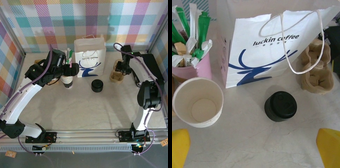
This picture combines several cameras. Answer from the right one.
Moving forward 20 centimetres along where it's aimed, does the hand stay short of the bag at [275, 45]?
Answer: Yes
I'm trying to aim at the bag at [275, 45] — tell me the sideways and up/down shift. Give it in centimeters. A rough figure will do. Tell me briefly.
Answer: The move is 5 centimetres right and 2 centimetres up.
